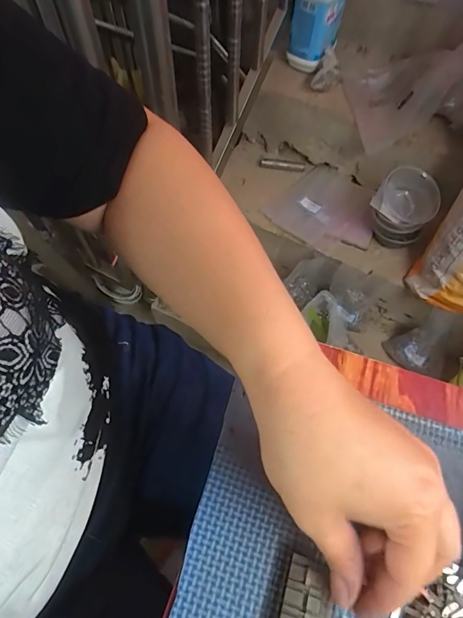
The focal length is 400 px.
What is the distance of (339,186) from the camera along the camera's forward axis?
3.583 feet

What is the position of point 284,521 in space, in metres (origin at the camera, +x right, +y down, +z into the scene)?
(0.031, 0.124, 0.235)

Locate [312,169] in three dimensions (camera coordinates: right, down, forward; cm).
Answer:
(22.4, -38.9, 111.6)

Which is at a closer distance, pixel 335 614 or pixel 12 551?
pixel 335 614

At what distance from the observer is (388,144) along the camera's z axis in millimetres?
982

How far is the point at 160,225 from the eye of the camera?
27.2cm

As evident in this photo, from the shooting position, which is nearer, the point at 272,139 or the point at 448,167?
the point at 448,167

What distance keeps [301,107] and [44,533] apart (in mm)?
1054

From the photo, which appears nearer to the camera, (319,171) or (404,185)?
(404,185)

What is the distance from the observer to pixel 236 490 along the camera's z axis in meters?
0.242

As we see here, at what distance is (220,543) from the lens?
22.9 cm

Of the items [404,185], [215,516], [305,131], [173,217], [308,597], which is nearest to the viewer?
[308,597]

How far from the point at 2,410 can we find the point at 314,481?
0.149 m

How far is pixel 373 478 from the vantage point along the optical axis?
6.60 inches

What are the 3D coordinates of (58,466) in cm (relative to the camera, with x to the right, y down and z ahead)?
(-11.9, 10.8, 27.6)

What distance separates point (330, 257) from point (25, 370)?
33.09 inches

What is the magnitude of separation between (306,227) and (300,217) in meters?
0.035

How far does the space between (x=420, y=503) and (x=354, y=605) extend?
0.245 ft

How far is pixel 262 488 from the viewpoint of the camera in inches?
9.54

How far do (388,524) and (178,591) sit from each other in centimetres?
12.3

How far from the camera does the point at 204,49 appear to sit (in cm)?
71.7

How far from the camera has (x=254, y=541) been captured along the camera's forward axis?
9.03 inches

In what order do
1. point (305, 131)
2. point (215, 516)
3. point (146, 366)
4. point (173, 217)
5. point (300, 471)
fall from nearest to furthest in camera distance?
1. point (300, 471)
2. point (215, 516)
3. point (173, 217)
4. point (146, 366)
5. point (305, 131)
